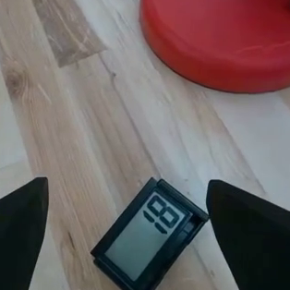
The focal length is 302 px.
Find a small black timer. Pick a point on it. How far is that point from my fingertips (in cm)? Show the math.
Where the fingertips would meet: at (130, 192), depth ≈ 10.9 cm
Small black timer: at (150, 238), depth ≈ 16.9 cm
Ahead = object depth - fingertip depth = 16.9 - 10.9 = 6.0 cm
Right of the fingertips ≈ 1.7 cm
Down from the fingertips ≈ 3.6 cm
Straight-line distance = √(ahead² + right² + down²) = √(6.0² + 1.7² + 3.6²) = 7.2 cm
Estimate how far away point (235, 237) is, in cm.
8.8
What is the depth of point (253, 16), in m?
0.196
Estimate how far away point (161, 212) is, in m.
0.173
